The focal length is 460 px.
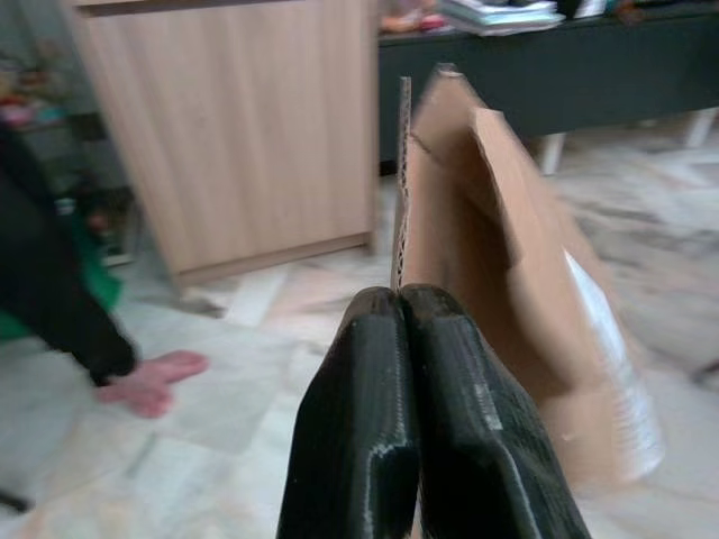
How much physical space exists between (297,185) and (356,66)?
0.305 metres

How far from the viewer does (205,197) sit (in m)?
1.054

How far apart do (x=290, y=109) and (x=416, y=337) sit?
1.002 meters

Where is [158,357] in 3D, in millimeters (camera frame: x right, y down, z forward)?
(-461, 204, 1030)

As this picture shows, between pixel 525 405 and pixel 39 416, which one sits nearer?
pixel 525 405

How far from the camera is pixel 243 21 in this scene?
0.874 metres

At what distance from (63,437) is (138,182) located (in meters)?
0.540

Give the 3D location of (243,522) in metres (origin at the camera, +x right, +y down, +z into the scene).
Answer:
(-0.206, 0.442, 0.785)

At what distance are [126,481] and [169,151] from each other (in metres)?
0.657

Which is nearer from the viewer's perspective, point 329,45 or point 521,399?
point 521,399

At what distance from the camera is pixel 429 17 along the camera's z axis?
1.188m

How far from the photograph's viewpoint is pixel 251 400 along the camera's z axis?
941 mm

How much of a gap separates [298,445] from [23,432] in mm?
1122

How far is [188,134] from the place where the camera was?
0.960 m

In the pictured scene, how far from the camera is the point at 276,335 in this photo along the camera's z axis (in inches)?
42.46

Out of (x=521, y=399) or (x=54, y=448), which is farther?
(x=54, y=448)

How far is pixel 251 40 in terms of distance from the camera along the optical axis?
0.894m

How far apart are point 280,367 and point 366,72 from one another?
676 millimetres

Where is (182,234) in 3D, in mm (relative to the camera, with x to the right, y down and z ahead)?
(-432, -81, 1093)

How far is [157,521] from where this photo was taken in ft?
2.598

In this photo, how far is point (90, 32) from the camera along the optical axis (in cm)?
82.6
